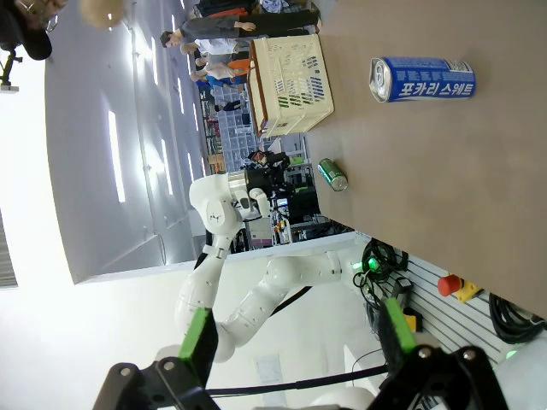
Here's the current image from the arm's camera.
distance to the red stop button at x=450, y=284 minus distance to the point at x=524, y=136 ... 232mm
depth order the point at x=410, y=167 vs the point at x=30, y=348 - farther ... The point at x=30, y=348
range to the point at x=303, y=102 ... 809mm
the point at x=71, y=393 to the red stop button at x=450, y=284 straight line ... 1923mm
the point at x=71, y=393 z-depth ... 1336mm
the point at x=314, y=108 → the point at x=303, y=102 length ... 35mm
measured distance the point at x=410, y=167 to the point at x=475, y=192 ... 193mm
